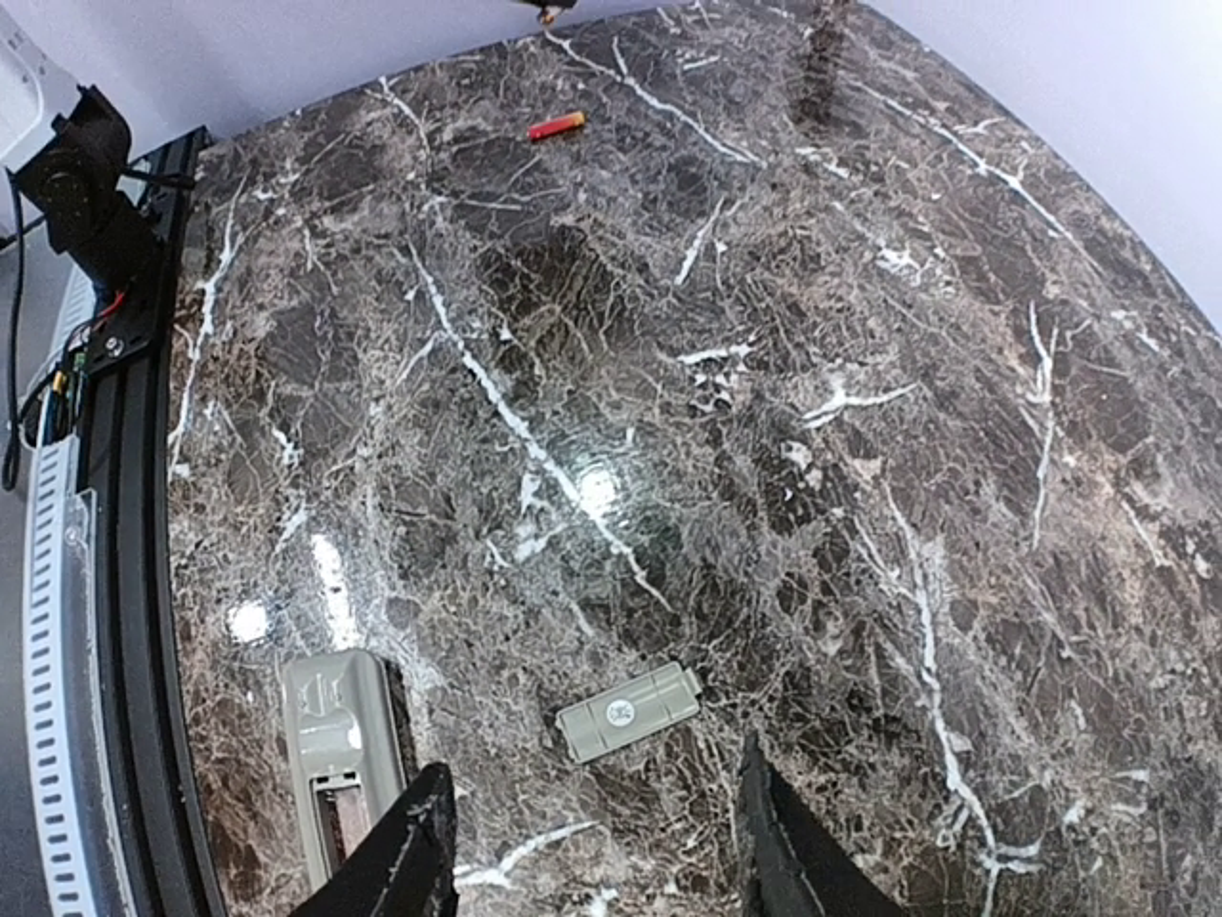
The actual length of the small grey battery cover @ (652, 702) is close to 5.8 centimeters.
